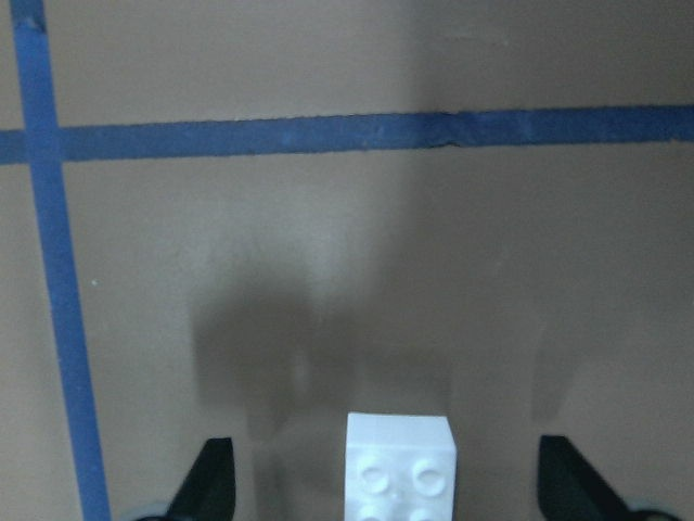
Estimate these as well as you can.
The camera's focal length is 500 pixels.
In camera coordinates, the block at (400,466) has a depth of 14.0 cm.
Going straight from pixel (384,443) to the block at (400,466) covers 0.7 cm.
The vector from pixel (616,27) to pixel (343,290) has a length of 10.6 cm.
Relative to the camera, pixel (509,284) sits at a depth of 15.1 cm.
